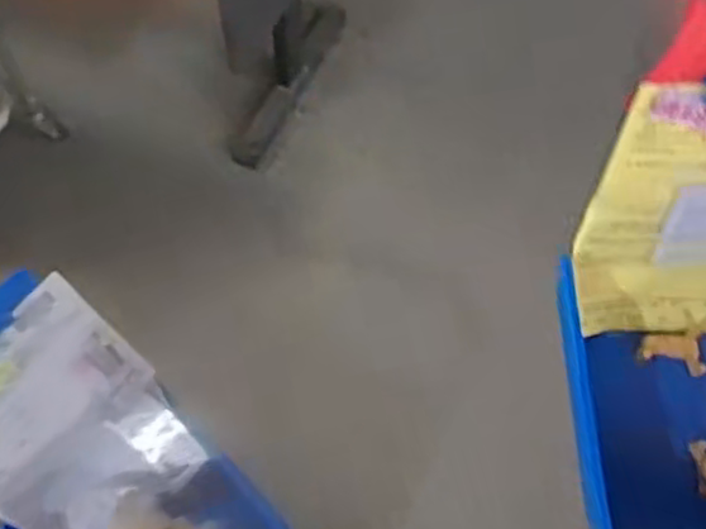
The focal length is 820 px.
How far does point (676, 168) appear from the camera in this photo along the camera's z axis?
427 millimetres

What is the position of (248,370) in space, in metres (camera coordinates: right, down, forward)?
(-0.263, 0.264, 2.080)

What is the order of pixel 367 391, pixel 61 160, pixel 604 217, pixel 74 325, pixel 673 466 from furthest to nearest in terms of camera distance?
pixel 367 391 → pixel 61 160 → pixel 74 325 → pixel 673 466 → pixel 604 217

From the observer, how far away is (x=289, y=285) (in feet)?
6.702

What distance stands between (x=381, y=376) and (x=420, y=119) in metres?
0.646

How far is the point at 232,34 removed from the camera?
1814 mm

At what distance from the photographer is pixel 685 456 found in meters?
0.510

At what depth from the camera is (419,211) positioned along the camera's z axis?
6.578ft

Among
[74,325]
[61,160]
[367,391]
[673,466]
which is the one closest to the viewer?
[673,466]

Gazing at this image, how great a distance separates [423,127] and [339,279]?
42.9 cm

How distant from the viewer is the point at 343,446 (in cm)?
208.2

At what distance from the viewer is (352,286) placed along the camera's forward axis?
80.04 inches

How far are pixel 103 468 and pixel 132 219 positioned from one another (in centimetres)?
148.3

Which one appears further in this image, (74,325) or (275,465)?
(275,465)

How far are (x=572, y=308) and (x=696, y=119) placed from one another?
0.443 feet

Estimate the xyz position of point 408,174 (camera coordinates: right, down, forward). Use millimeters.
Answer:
(135, -223, 1996)

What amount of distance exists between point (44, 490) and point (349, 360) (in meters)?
1.489

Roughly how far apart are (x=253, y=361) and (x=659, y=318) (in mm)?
1626

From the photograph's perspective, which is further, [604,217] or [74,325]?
[74,325]

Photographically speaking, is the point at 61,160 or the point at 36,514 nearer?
the point at 36,514

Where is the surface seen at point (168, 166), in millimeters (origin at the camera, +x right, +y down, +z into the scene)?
(-463, -246, 2030)

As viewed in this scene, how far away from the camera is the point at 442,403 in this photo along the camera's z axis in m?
2.053

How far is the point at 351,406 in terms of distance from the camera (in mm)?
2077
